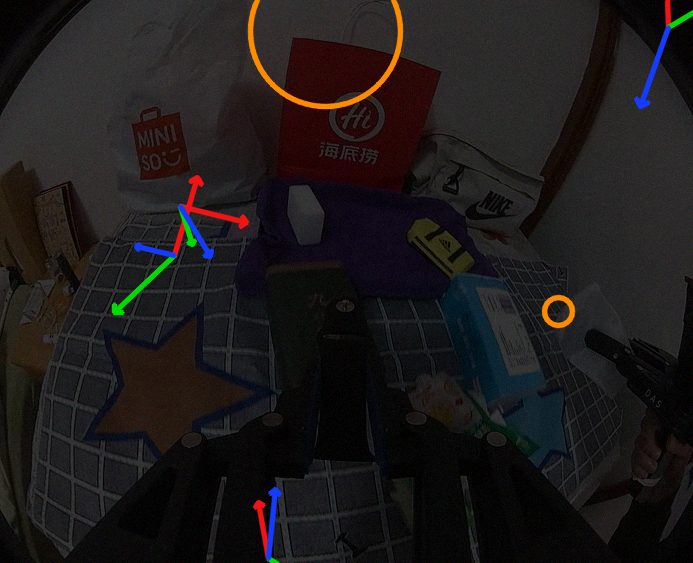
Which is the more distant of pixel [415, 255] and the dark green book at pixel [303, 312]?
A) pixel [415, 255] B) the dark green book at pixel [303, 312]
A)
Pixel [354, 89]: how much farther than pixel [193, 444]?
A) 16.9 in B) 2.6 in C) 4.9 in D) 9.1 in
D)
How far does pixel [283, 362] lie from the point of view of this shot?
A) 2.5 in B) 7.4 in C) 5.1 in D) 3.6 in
B)
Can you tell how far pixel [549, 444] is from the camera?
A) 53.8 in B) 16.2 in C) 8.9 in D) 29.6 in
C)
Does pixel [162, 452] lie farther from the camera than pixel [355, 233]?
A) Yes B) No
B)
